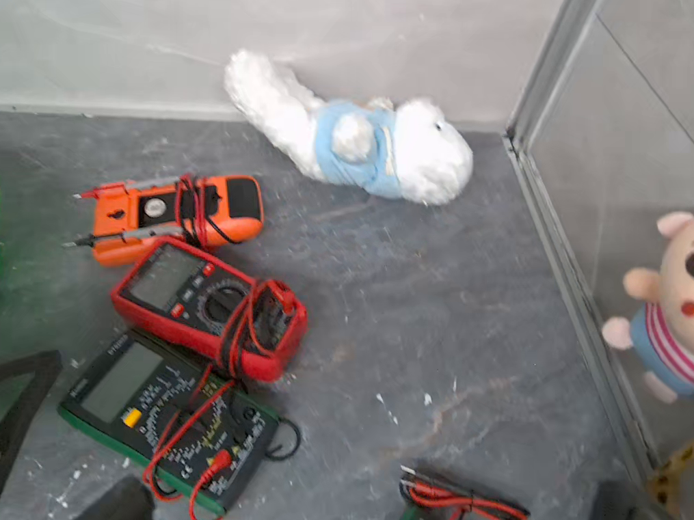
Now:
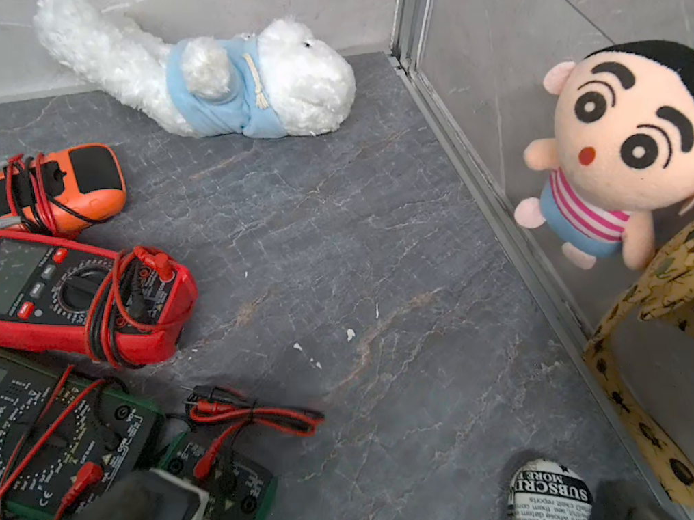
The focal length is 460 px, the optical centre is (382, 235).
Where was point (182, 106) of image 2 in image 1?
[322, 159]
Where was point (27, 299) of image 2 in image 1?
[180, 301]
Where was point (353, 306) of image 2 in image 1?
[434, 373]
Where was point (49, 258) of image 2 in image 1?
[200, 270]
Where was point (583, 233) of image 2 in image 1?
[669, 369]
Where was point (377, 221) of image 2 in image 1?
[468, 297]
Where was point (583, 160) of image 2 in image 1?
[685, 310]
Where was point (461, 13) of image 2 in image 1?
[583, 118]
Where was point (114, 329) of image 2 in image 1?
[242, 346]
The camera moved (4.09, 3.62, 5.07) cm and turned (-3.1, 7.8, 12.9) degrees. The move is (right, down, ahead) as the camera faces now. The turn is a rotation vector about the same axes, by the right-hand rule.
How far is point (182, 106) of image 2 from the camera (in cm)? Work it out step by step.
Match in image 1: (322, 159)
Lens distortion: small, but non-square pixels can throw off triangulation
Estimated depth ≈ 46.0 cm
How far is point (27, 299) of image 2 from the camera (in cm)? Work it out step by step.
Match in image 1: (180, 301)
Lens distortion: small
With the camera's turn undone = (180, 301) rotated by (3.1, -7.8, -12.9) degrees = (122, 333)
Shift in x = 122 - 27 = 95 px
Pixels from centre = 122 - 382 = -260 px
Depth = (focal length * move right - pixels from centre * move ahead) / shift = (460 * 4.09 - (-260) * 5.07) / 95 = (1881.4 - (-1318.2)) / 95 = 3199.6 / 95 = 33.7 cm
